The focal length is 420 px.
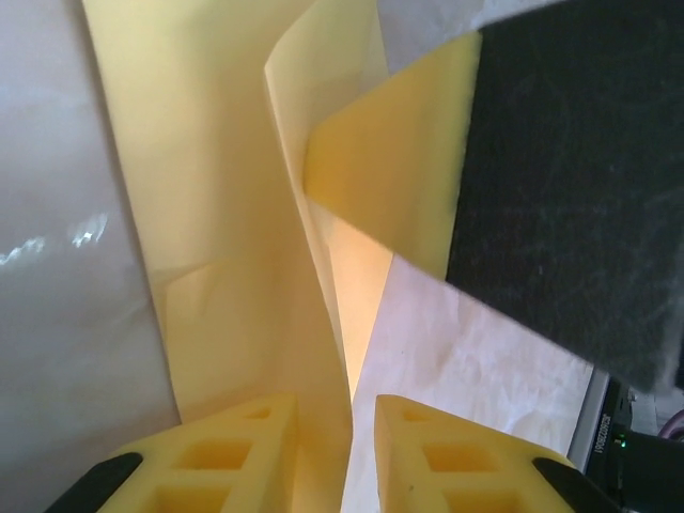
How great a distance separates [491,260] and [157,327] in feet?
0.203

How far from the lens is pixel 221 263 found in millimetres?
91

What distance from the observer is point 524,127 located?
2.39 inches

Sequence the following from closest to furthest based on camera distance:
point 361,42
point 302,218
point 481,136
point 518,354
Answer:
point 481,136 → point 302,218 → point 361,42 → point 518,354

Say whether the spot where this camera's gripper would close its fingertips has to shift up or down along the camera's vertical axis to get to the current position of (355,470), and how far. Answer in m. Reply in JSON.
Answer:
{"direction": "down", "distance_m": 0.028}

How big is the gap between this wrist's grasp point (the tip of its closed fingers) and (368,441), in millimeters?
41

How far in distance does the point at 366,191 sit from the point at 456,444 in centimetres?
4.9

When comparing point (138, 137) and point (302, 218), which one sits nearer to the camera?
point (138, 137)

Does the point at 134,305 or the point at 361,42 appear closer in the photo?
the point at 134,305

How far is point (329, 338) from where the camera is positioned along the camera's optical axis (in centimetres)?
11.2

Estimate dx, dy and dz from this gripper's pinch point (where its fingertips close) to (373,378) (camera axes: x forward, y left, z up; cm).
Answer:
(3.6, -1.1, -0.2)

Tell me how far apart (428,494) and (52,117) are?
0.267 feet

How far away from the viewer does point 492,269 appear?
0.214 ft

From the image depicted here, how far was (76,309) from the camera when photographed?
0.232 feet

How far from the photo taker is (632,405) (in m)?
0.413

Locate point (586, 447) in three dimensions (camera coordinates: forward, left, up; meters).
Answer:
(0.334, -0.202, -0.151)

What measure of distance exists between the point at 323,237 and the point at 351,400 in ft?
0.150

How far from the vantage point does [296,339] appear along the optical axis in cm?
10.4

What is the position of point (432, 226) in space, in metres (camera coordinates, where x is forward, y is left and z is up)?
(0.072, -0.017, 0.006)

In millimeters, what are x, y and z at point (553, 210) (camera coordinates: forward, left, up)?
(59, -31, 7)

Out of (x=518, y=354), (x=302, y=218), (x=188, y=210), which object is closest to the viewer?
(x=188, y=210)

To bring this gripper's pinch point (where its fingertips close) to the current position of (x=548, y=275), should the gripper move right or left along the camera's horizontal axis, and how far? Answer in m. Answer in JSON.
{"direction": "right", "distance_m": 0.030}

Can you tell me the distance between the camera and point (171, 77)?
84 mm

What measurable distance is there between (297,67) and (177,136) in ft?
0.130

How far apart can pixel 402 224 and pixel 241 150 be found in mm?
43

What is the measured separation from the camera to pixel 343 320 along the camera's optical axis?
0.390ft

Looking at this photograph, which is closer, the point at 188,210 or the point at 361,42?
the point at 188,210
